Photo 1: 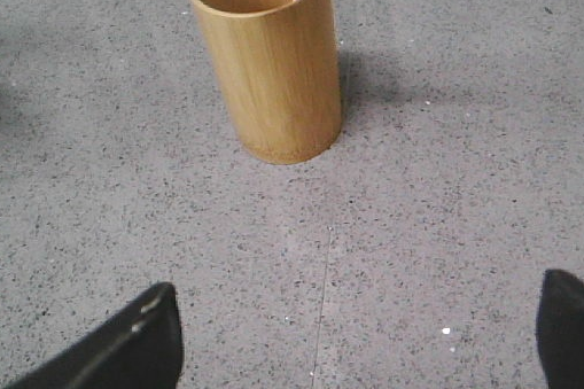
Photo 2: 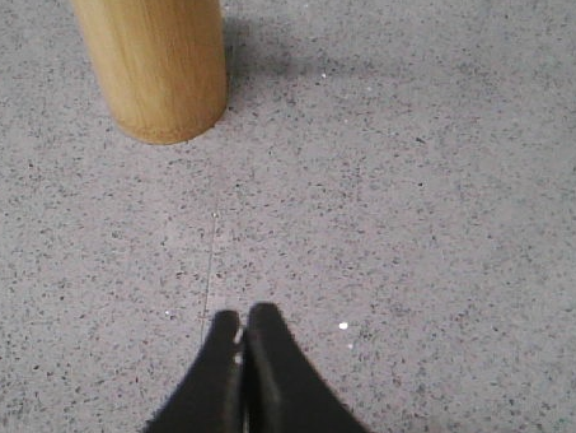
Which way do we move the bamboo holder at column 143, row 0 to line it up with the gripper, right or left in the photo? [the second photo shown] Right
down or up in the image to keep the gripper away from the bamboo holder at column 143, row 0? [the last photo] Down
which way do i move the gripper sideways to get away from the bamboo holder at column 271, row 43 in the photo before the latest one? Right
